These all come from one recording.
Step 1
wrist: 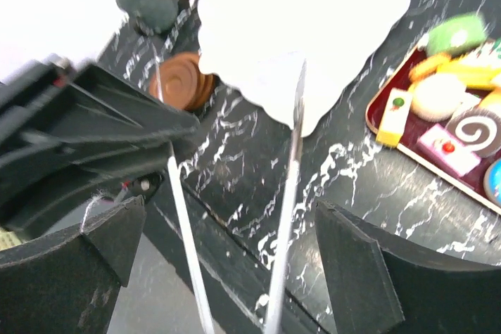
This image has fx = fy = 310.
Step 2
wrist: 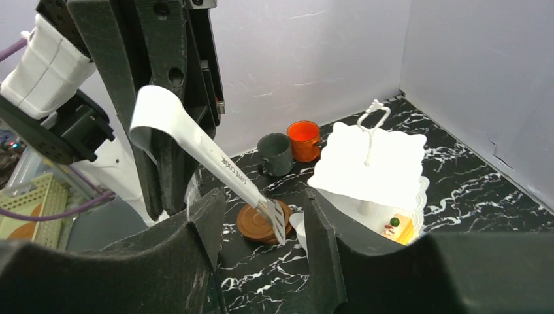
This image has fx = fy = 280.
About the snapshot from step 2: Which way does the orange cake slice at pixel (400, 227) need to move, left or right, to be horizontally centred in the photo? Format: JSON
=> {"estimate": "left"}
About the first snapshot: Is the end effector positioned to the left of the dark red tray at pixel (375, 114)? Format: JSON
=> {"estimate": true}
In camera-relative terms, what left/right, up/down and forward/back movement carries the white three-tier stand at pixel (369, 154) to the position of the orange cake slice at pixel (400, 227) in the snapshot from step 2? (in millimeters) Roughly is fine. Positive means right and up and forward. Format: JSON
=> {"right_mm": 52, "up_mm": -116, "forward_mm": 9}
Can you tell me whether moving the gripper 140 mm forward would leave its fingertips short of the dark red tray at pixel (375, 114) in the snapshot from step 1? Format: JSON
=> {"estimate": true}
